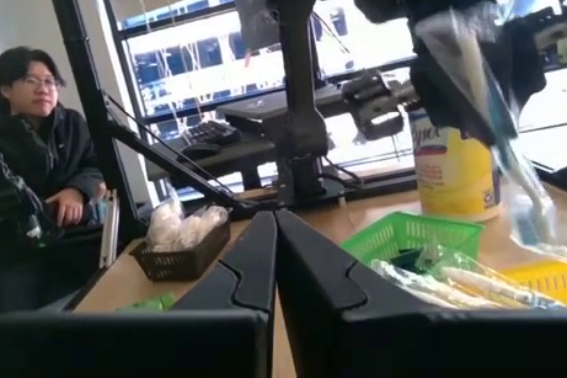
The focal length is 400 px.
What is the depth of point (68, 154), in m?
1.513
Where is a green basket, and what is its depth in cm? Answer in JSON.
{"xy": [404, 230], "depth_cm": 49.9}
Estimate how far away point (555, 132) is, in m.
3.067
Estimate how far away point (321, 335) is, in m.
0.065
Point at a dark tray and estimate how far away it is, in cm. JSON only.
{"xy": [166, 266], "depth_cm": 57.6}
